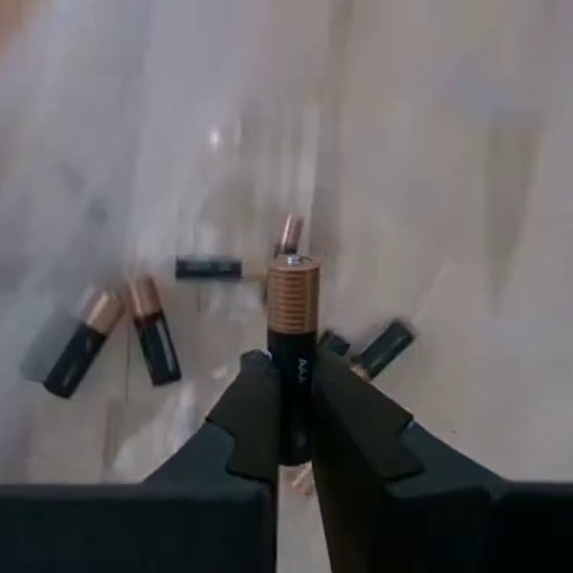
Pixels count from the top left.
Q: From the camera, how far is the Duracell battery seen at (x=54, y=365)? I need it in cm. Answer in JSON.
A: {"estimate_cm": 23.1}
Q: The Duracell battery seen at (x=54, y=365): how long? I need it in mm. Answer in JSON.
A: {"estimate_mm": 48}
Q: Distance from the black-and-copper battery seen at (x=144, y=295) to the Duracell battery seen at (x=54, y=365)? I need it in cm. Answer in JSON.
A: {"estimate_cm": 5.0}
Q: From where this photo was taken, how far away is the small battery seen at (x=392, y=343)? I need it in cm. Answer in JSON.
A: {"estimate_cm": 26.0}
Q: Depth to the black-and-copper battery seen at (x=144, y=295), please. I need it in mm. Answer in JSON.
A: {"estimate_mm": 241}
